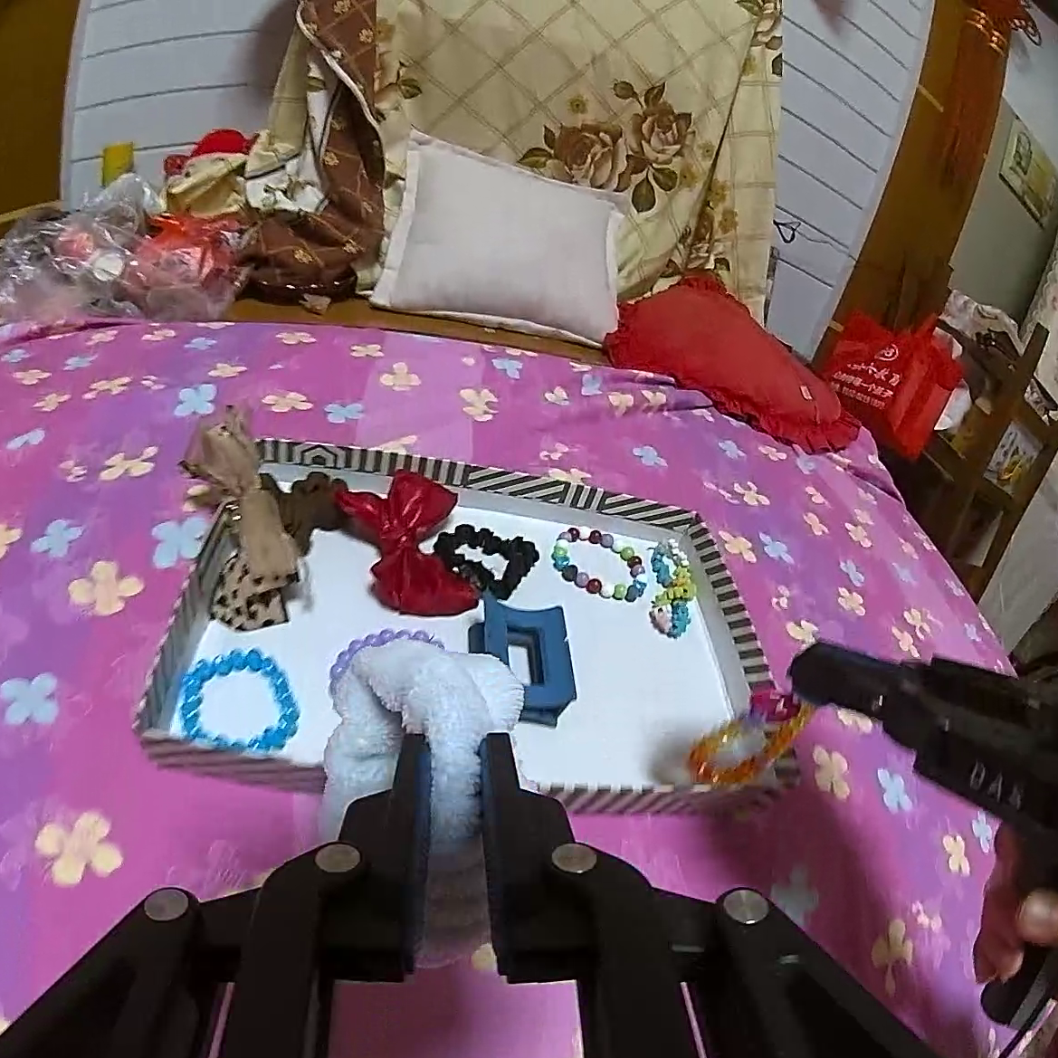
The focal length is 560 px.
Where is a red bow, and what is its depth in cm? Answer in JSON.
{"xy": [414, 582], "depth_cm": 32.2}
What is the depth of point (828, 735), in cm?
32.2
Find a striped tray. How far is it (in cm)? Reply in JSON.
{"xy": [566, 504], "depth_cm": 39.3}
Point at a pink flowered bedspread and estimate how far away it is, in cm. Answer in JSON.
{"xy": [58, 480], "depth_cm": 34.3}
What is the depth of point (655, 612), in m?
0.354
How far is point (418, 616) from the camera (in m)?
0.322
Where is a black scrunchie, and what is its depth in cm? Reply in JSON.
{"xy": [520, 553], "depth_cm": 36.2}
